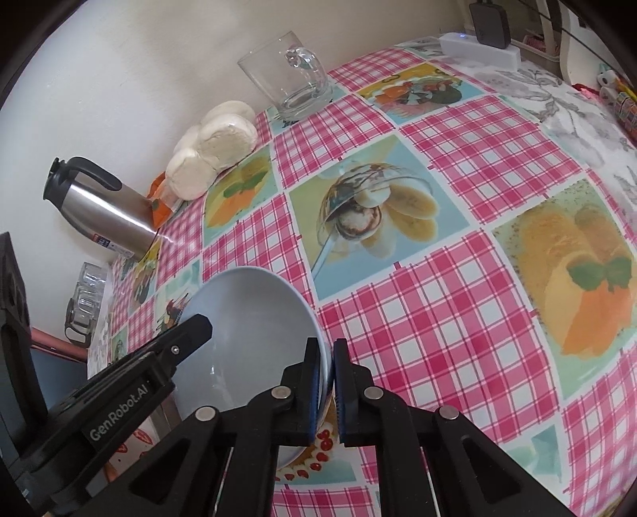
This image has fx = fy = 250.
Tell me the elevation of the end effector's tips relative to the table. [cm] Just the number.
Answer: 2.2
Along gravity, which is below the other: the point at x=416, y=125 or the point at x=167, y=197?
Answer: point at x=416, y=125
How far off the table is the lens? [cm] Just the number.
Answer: 14.1
